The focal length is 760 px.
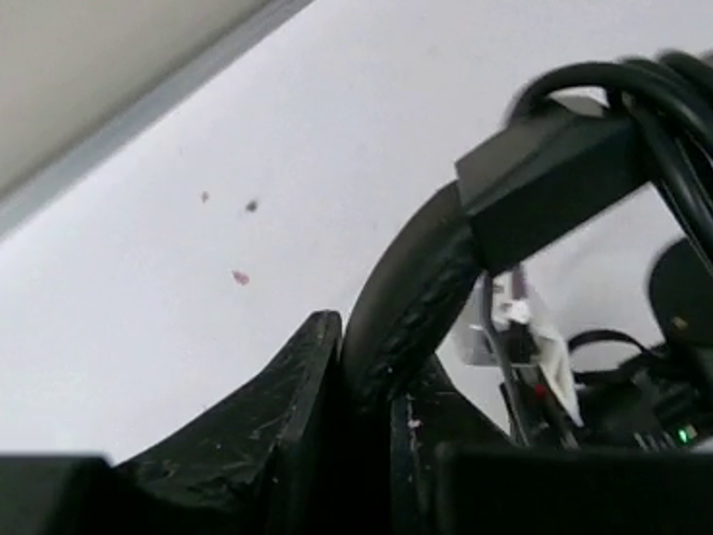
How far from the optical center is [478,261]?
0.10 meters

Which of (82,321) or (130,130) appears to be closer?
(82,321)

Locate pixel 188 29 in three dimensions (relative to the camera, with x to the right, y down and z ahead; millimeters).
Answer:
(-162, -230, 738)

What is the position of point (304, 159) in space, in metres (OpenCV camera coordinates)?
(-0.046, -0.096, 0.676)

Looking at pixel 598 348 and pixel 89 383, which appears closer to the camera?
pixel 598 348

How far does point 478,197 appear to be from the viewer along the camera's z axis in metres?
0.10

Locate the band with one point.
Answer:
(426,288)

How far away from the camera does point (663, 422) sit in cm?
37.9

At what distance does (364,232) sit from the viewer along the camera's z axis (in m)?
0.63

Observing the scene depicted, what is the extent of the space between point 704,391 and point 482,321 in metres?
0.12

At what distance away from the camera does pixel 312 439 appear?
103 millimetres

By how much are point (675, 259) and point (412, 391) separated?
0.27 m

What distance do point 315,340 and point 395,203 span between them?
1.675ft

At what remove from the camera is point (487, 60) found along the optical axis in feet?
2.27

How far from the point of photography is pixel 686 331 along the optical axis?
1.076ft

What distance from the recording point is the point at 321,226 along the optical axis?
2.103ft

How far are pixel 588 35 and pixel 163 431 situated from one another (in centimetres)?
50.5

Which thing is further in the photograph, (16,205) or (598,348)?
(16,205)
